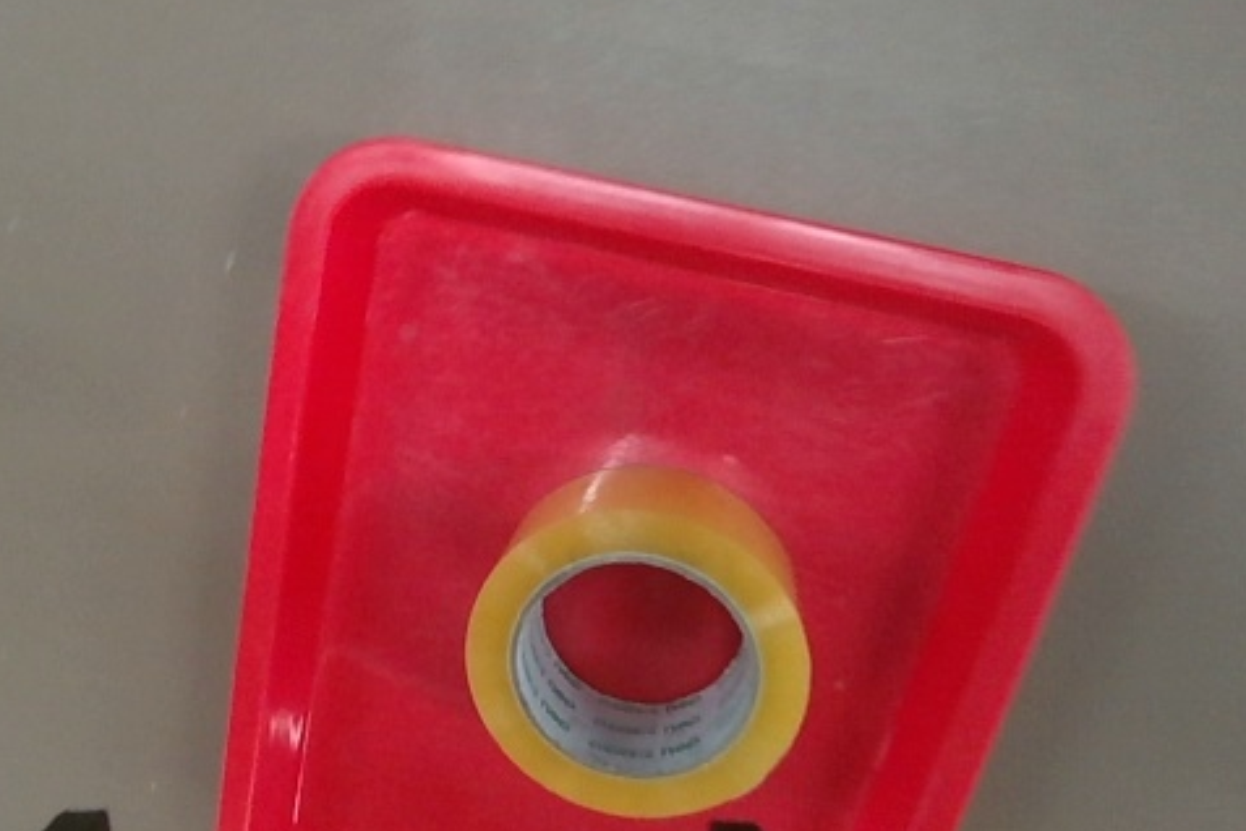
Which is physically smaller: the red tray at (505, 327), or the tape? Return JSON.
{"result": "tape"}
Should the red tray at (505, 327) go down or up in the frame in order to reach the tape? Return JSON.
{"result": "down"}
